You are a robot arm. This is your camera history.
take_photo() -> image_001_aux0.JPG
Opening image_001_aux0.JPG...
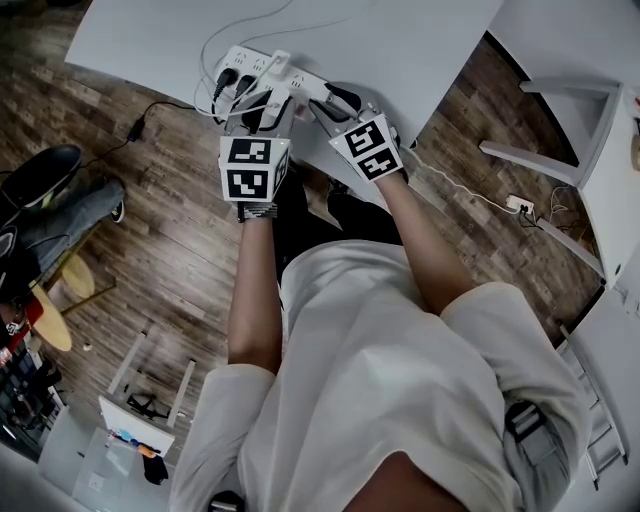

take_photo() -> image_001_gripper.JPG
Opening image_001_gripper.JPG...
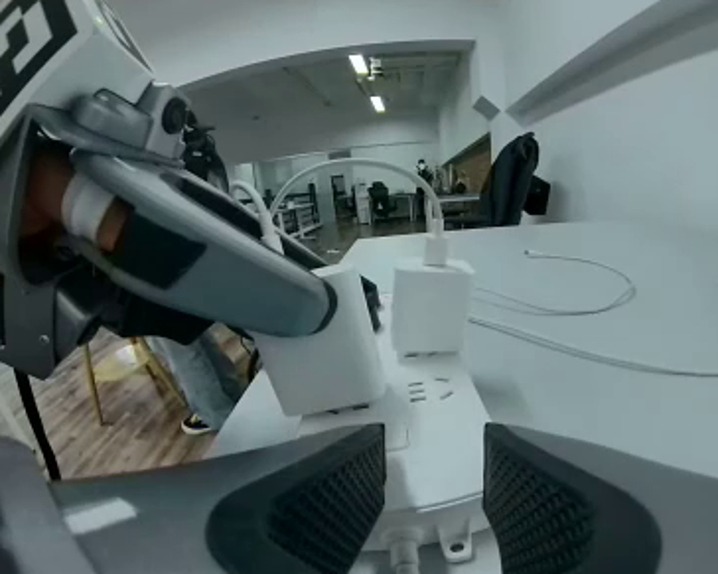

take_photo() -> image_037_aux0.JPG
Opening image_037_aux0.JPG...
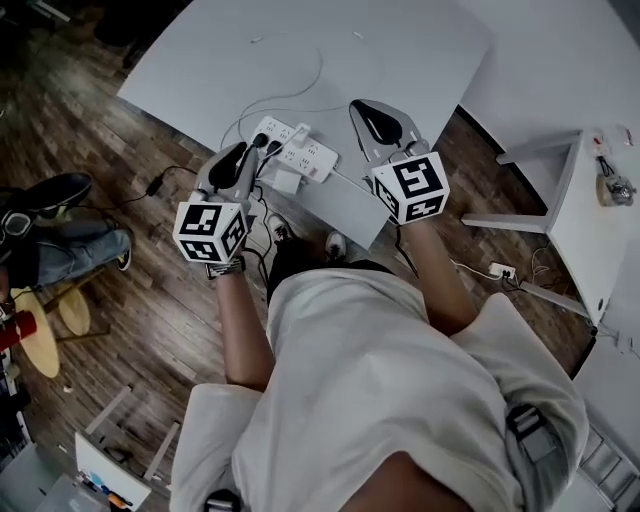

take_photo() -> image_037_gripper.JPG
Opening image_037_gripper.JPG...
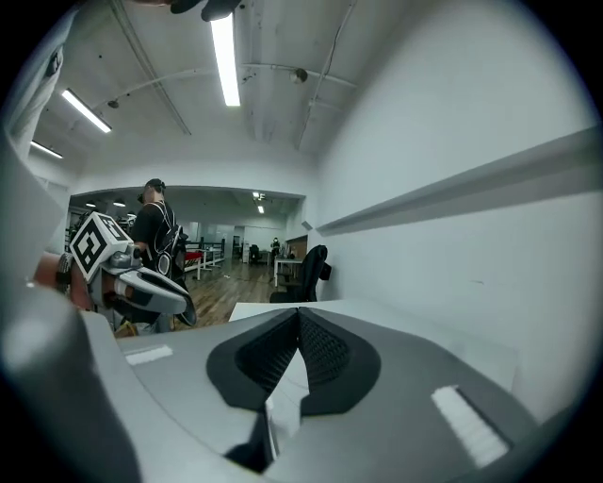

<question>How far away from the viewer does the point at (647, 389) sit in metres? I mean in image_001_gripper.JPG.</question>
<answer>0.12 meters</answer>
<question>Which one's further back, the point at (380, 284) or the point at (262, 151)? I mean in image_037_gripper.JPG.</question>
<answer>the point at (262, 151)</answer>
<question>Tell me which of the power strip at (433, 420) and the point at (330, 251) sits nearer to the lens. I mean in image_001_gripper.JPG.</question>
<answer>the power strip at (433, 420)</answer>
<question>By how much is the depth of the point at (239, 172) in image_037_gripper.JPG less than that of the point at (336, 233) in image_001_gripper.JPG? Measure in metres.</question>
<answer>3.09 meters</answer>
